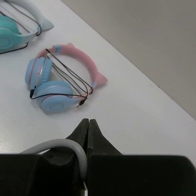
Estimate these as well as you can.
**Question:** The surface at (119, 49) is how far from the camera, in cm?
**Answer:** The camera is 63.6 centimetres from the surface at (119, 49).

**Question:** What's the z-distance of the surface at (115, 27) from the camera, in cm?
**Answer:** Close to 58.2 centimetres.

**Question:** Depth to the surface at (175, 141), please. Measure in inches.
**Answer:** It's roughly 23.2 inches from the lens.

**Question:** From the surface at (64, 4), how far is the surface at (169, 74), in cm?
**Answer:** My estimate is 43.3 centimetres.

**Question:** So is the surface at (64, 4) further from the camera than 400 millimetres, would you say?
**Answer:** Yes

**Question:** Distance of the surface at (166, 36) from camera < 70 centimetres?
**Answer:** Yes

